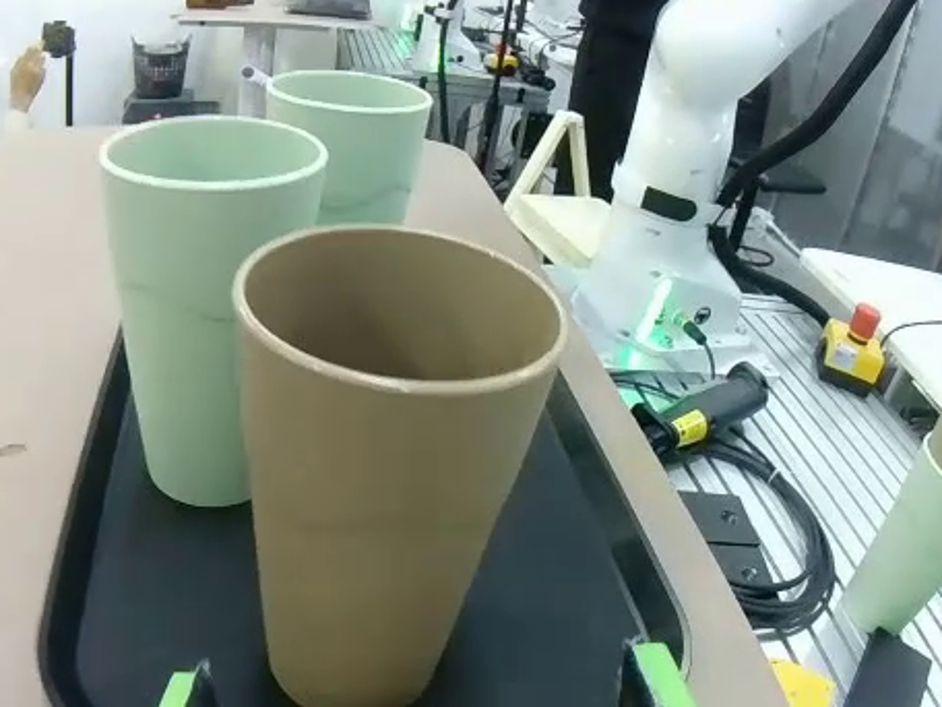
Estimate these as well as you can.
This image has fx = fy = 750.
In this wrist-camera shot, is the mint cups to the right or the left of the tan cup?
left
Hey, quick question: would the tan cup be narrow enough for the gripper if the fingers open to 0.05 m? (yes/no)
no
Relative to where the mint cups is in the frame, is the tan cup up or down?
down
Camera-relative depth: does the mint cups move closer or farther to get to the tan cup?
closer
